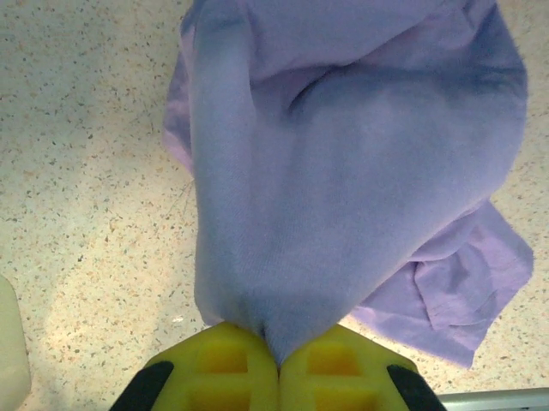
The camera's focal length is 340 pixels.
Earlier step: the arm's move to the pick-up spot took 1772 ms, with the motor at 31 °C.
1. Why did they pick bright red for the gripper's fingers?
The gripper's fingers are yellow, not red.
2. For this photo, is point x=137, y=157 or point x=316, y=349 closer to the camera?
point x=316, y=349
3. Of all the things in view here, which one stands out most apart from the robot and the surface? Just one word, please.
Cloth
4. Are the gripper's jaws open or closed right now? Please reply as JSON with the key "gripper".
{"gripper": "closed"}
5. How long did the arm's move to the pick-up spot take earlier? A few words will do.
It took 1772 ms
